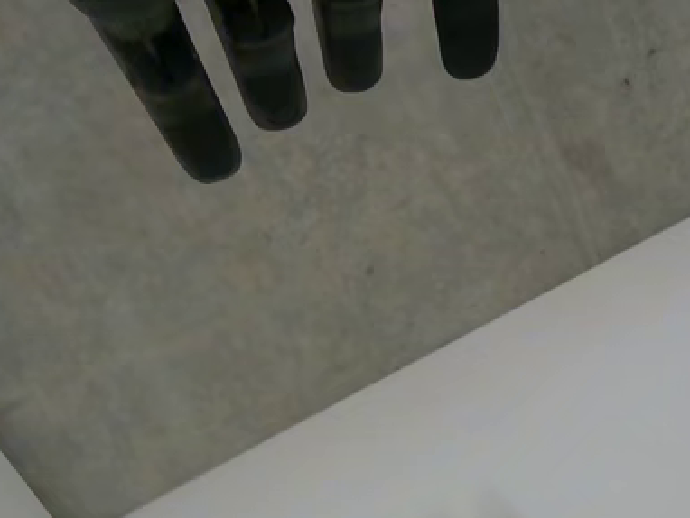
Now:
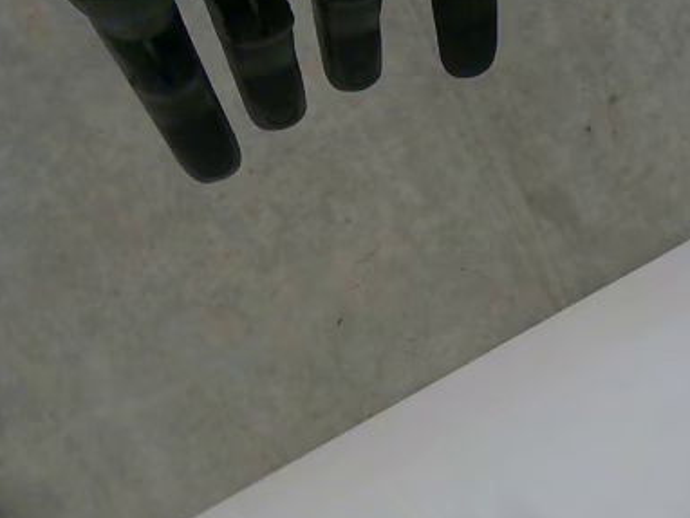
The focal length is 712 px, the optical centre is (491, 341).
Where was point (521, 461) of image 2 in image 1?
[573, 403]
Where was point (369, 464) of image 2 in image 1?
[404, 412]
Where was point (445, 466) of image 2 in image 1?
[489, 411]
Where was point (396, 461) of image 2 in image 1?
[433, 408]
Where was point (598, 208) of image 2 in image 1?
[633, 164]
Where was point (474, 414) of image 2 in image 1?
[512, 363]
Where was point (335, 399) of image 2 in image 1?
[362, 351]
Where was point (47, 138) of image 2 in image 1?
[75, 66]
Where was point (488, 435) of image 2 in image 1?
[532, 382]
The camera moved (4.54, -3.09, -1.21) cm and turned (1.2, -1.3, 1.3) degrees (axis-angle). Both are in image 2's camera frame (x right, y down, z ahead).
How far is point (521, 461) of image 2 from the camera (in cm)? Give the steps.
Match in image 1: (573, 403)
Lens distortion: small
Corrected for the turn = (573, 403) rotated by (-1.2, 1.3, -1.3) degrees = (591, 416)
Parallax in x = 591 - 521 = 70 px
Pixels from centre = 591 - 491 = 100 px
Depth = (focal length * move right - pixels from centre * move ahead) / parallax = (712 * 4.54 - 100 * (-1.21)) / 70 = (3232.48 - (-121)) / 70 = 3353.48 / 70 = 47.9 cm
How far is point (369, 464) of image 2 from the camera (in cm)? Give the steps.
Match in image 1: (404, 412)
Lens distortion: small
Corrected for the turn = (404, 412) rotated by (-1.2, 1.3, -1.3) degrees = (422, 429)
Parallax in x = 422 - 369 = 53 px
Pixels from centre = 422 - 491 = -69 px
Depth = (focal length * move right - pixels from centre * move ahead) / parallax = (712 * 4.54 - (-69) * (-1.21)) / 53 = (3232.48 - 83.49) / 53 = 3148.99 / 53 = 59.4 cm
